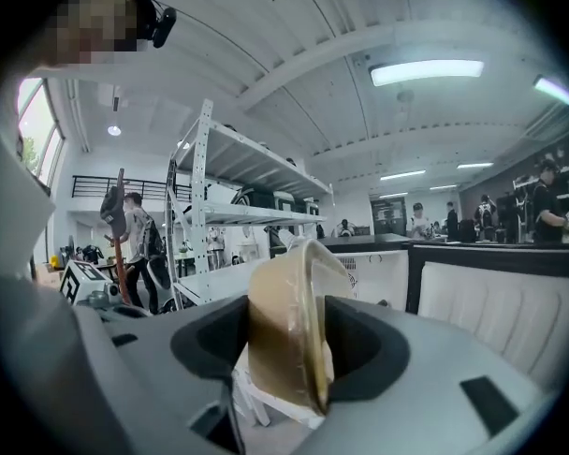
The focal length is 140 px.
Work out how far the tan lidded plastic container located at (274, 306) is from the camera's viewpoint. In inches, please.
About 2.9 inches.

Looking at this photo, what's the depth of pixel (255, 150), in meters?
About 0.836 meters.

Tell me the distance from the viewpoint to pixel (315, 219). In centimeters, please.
About 144.0 centimeters.

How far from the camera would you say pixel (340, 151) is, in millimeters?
About 2528 millimeters.

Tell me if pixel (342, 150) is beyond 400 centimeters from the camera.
No.

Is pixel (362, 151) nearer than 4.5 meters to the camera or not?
Yes.

